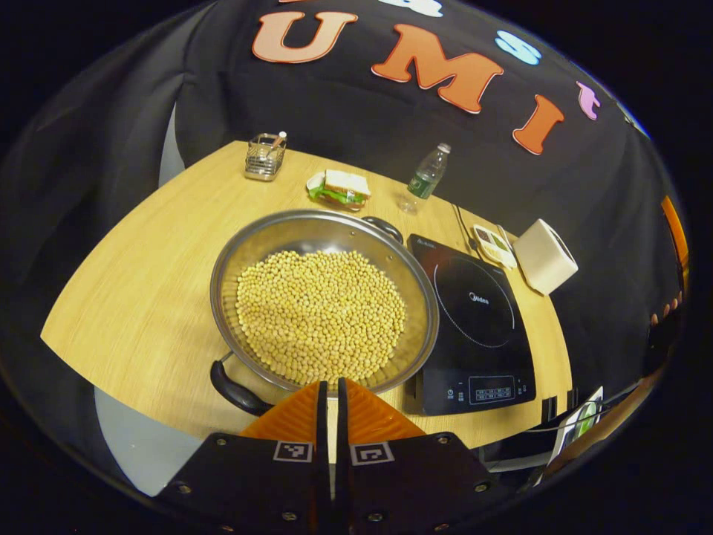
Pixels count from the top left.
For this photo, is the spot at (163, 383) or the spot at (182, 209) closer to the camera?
Pretty sure it's the spot at (163, 383).
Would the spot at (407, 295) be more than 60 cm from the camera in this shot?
no
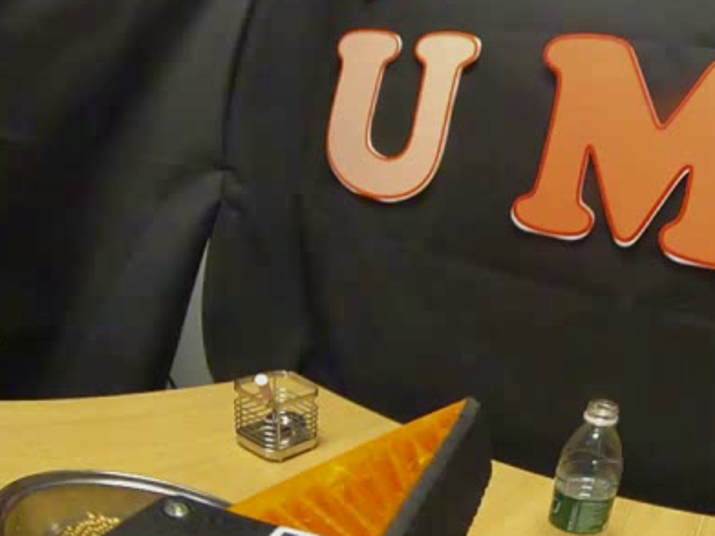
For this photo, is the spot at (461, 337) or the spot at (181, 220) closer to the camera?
Pretty sure it's the spot at (461, 337).
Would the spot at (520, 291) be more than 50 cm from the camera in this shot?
yes
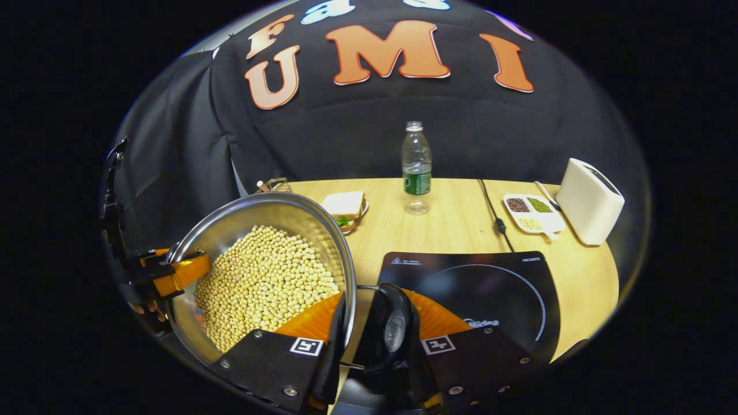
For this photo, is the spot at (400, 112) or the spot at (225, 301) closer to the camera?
Pretty sure it's the spot at (225, 301).
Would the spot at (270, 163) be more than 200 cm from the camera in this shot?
no
